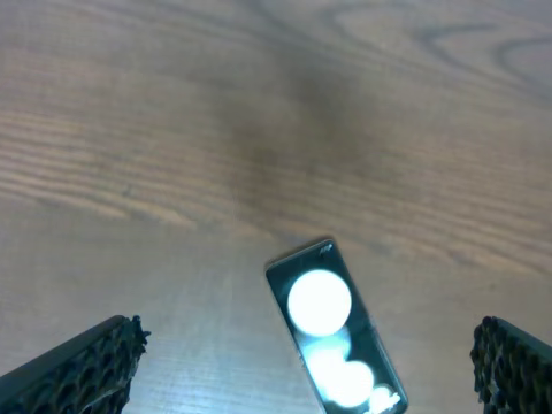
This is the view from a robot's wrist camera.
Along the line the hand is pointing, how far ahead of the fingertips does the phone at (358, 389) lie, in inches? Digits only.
5.8
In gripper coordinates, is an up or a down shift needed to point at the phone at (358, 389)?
down
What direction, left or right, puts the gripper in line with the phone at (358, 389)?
right
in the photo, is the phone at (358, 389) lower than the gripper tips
yes
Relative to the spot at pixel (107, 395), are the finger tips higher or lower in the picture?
higher
